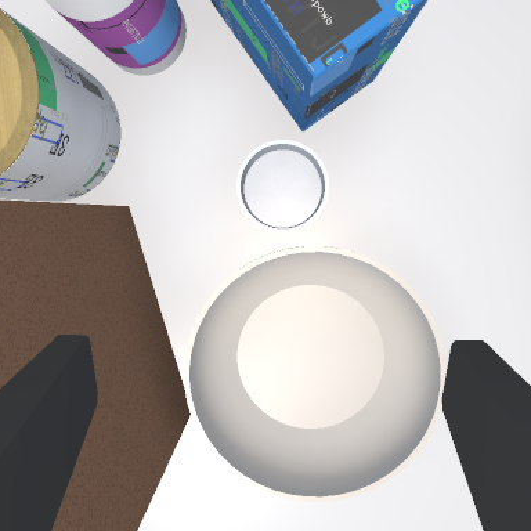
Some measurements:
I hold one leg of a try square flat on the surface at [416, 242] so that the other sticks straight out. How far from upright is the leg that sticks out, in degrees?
0 degrees
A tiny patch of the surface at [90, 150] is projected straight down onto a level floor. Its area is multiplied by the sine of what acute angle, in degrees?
0 degrees
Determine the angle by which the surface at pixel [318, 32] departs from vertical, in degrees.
90 degrees
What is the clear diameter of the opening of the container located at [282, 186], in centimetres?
4.1 cm
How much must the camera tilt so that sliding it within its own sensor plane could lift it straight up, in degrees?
85 degrees
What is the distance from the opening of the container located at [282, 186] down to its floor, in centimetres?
2.5 cm
